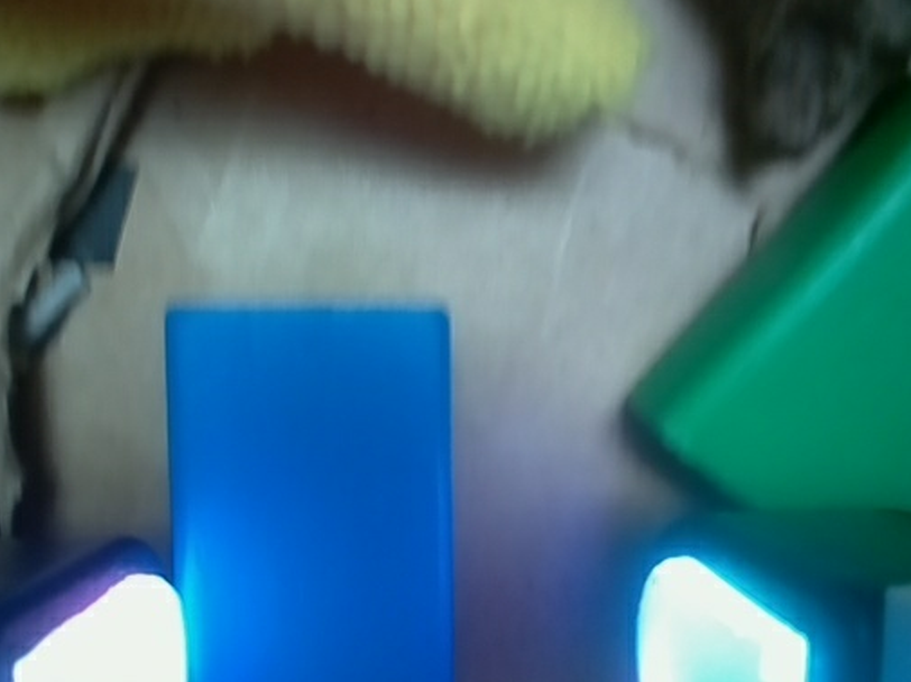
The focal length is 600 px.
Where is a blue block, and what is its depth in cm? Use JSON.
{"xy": [312, 412], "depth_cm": 6.0}
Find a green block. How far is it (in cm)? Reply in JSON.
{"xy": [821, 385], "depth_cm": 5.9}
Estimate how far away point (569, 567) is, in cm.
7.5
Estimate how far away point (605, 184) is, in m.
0.073
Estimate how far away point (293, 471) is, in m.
0.061
